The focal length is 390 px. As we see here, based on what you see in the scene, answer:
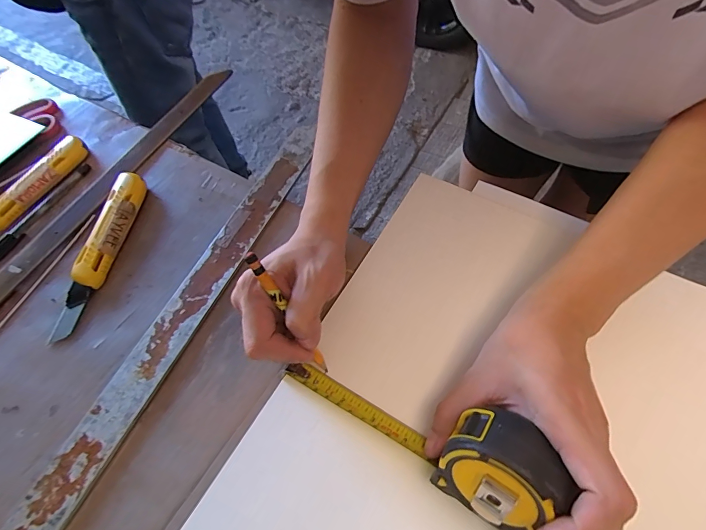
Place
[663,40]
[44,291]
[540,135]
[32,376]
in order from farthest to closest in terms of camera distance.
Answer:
[540,135] > [44,291] > [32,376] > [663,40]

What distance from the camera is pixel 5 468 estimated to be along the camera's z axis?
28.3 cm

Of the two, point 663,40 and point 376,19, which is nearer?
point 663,40

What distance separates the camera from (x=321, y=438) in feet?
0.897

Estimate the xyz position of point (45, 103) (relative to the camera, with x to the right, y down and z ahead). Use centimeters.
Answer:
(-38.8, -20.4, 48.8)

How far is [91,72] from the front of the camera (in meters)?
1.989

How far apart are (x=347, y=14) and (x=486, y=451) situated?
0.364 m

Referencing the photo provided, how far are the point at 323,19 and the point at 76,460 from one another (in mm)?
2364

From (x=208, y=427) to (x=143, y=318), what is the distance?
0.379 feet

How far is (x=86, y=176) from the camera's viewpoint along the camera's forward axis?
429 mm

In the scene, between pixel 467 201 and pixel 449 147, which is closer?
pixel 467 201

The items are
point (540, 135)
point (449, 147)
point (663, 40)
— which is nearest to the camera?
point (663, 40)

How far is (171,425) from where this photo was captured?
29.2 centimetres

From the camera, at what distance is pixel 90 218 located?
39.6 cm

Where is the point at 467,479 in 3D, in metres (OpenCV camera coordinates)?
(0.066, 0.123, 0.221)

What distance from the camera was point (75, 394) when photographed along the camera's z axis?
309mm

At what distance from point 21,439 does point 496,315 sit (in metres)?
0.380

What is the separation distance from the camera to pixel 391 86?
361mm

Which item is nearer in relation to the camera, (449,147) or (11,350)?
(11,350)

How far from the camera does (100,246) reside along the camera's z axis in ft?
1.198

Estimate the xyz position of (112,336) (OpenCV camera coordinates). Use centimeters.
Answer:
(-20.6, 6.1, 33.2)

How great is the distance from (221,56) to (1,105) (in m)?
1.643

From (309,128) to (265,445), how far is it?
0.331 meters
